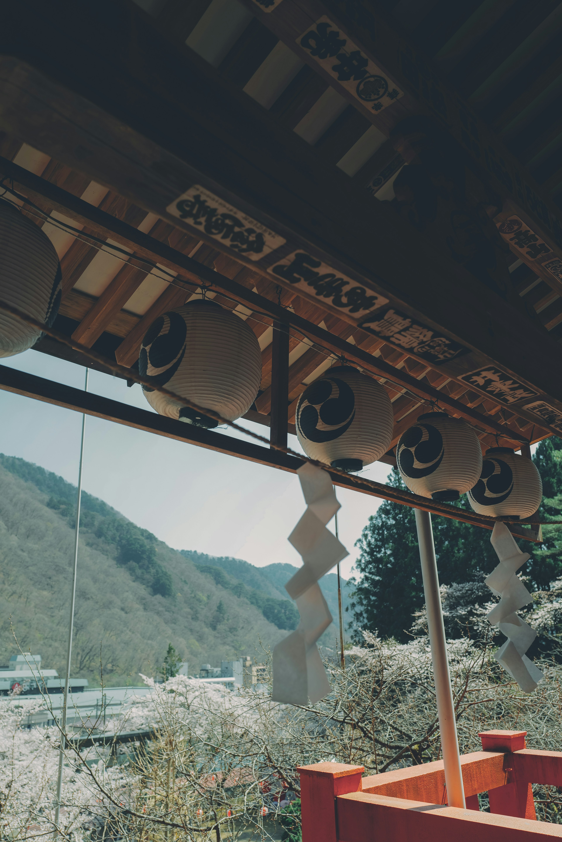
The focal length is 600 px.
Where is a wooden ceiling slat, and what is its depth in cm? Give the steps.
Location: (114, 295)
Opposite edges: (81, 343), (167, 223)
Span in pixels = sqrt((167 - 81)^2 + (343 - 223)^2) = 148 px
Physical span ≈ 50.6 cm
Depth = focal length * physical span / span in pixels = 600 * 50.6 / 148 = 205.1 cm
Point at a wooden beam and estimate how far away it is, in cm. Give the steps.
Location: (280, 383)
Opposite edges: (278, 444), (280, 322)
Span in pixels = sqrt((280 - 278)^2 + (444 - 322)^2) = 122 px
Physical span ≈ 38.6 cm
Depth = focal length * physical span / span in pixels = 600 * 38.6 / 122 = 189.8 cm
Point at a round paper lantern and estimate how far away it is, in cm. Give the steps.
Location: (202, 363)
Opposite edges: (155, 321), (249, 407)
Span in pixels = sqrt((249 - 155)^2 + (407 - 321)^2) = 127 px
Physical span ≈ 34.7 cm
Depth = focal length * physical span / span in pixels = 600 * 34.7 / 127 = 163.9 cm
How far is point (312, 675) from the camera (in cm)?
121.7
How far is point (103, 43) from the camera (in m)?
1.012
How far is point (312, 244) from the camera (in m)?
1.211
